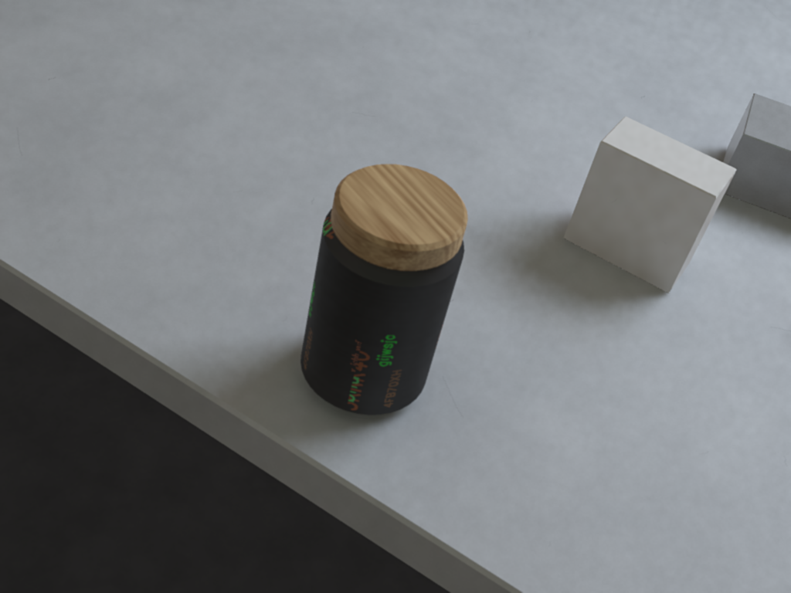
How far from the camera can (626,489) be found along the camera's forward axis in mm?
498

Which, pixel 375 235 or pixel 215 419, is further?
pixel 215 419

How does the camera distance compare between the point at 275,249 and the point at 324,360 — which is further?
the point at 275,249

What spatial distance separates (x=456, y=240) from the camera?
43.8cm

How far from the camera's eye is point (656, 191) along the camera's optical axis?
22.86 inches

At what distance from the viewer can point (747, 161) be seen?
0.681m

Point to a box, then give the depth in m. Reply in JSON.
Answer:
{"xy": [647, 202], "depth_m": 0.588}

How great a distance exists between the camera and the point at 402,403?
0.498 m

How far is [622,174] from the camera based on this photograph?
23.10 inches

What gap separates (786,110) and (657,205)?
0.607 feet

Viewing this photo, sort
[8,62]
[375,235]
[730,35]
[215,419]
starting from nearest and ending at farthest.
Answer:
[375,235] → [215,419] → [8,62] → [730,35]

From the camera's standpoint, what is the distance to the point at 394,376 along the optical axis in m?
0.478

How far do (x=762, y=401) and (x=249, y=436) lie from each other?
27.9cm

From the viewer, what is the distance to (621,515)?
1.594ft

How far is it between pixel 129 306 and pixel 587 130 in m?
0.363

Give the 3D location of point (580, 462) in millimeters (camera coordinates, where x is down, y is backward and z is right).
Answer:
(82, -505, 91)

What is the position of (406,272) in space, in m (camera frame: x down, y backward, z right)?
(-0.010, -0.437, 0.005)

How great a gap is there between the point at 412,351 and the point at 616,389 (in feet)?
0.444
